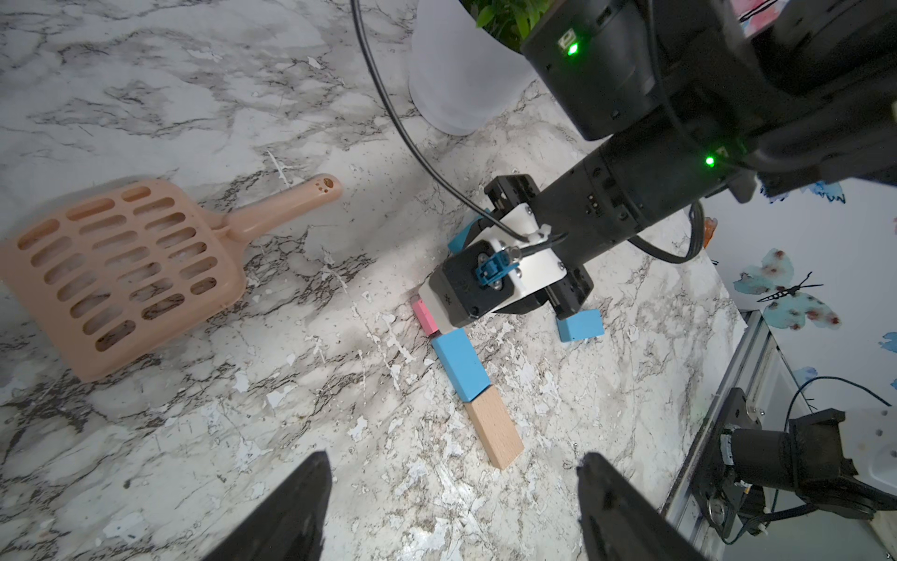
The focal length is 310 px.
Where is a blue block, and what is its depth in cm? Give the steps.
Pixel: (462, 365)
Opposite edges: (446, 373), (477, 357)
Apparent span = sqrt((477 - 446)^2 + (373 - 357)^2) = 35 px
Actual span ≈ 3.1 cm
Depth = focal length * actual span / apparent span = 310 * 3.1 / 35 = 27.5 cm
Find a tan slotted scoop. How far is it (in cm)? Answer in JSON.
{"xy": [126, 269], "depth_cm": 18.1}
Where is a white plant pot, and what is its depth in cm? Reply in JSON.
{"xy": [468, 76], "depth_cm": 27.1}
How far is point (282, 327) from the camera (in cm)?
23.0
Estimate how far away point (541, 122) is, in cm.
43.6
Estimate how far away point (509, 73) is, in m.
0.266
